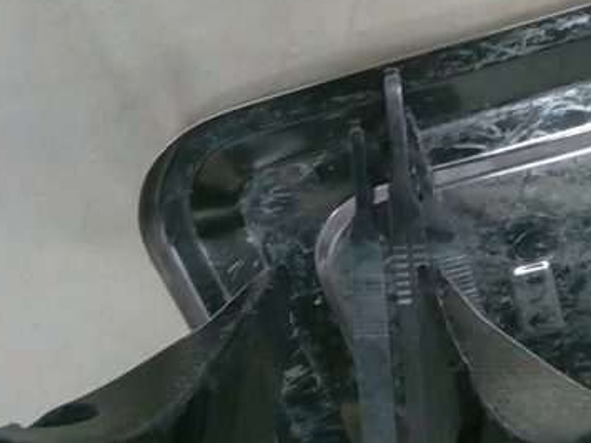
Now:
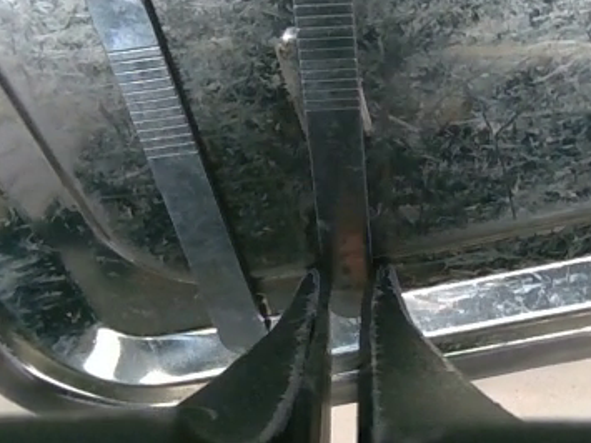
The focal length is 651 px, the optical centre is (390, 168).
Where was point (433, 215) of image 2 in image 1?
out of view
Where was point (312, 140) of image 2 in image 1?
[526, 335]
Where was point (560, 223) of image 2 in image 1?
out of view
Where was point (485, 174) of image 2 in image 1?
out of view
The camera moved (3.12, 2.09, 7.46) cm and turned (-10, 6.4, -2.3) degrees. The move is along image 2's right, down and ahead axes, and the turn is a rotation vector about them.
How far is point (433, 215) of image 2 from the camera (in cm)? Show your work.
Same point in image 1: out of view, so can't triangulate
Depth ≈ 13.6 cm
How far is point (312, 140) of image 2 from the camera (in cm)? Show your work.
Same point in image 1: (526, 335)
Lens distortion: small
Without the rotation = (526, 335) rotated by (10, -6.4, 2.3) degrees = (444, 220)
Parallax in x = 444 - 312 = 132 px
Pixels from centre = 444 - 390 = 54 px
Depth = (focal length · move right - pixels from centre · move ahead) / parallax = (651 · 3.12 - 54 · 7.46) / 132 = (2031.12 - 402.84) / 132 = 1628.28 / 132 = 12.3 cm
